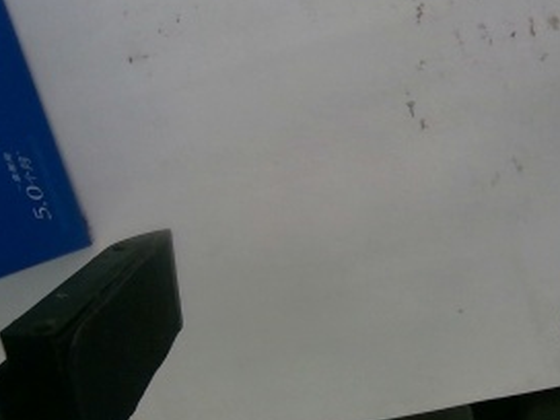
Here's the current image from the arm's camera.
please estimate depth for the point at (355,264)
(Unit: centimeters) ~23 centimeters
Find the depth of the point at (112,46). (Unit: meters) ~0.24 meters
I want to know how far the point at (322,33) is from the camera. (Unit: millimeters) ~220 millimeters
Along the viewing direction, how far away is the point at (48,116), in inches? ~10 inches
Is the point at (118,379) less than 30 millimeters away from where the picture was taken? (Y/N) N
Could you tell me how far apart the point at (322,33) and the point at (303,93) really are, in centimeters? ~3 centimeters
